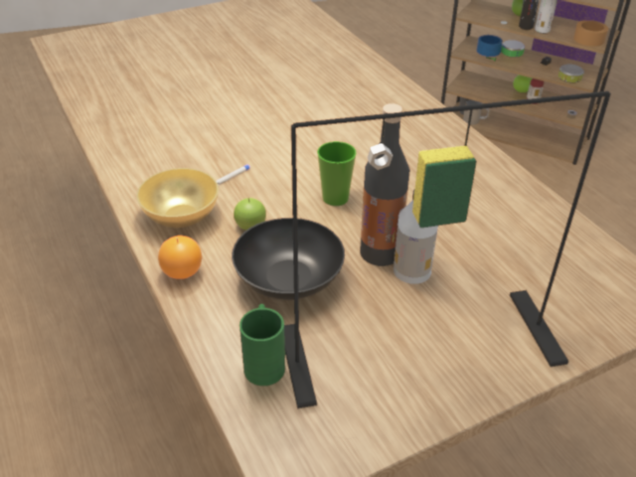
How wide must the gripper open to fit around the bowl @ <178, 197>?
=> 0.150 metres
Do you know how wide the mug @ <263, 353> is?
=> 0.062 metres
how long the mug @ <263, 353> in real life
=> 0.124 metres
